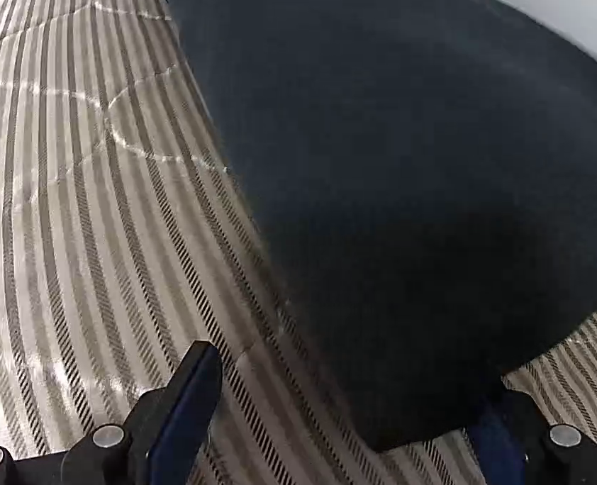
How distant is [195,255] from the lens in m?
0.15

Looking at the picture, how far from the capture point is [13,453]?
0.09 m

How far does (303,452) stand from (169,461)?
5.1cm

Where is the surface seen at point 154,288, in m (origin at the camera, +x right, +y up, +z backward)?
(-0.047, -0.015, -0.136)

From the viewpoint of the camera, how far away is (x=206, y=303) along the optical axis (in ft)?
0.45

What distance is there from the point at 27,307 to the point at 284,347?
8.5 cm

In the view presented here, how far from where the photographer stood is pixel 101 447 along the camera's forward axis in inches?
2.74

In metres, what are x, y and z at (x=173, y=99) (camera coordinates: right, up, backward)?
(-0.062, 0.069, -0.198)

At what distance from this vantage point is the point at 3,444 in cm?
9.2

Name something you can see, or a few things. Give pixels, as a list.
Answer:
- dark garment (415, 185)

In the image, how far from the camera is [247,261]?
5.99 inches

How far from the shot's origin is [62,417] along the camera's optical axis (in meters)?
0.10

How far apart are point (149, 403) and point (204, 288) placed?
2.28 inches

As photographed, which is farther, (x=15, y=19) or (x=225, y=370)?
(x=15, y=19)

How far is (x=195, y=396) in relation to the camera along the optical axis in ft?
0.31

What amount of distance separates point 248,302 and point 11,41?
221 millimetres

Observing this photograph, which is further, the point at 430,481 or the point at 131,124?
the point at 131,124
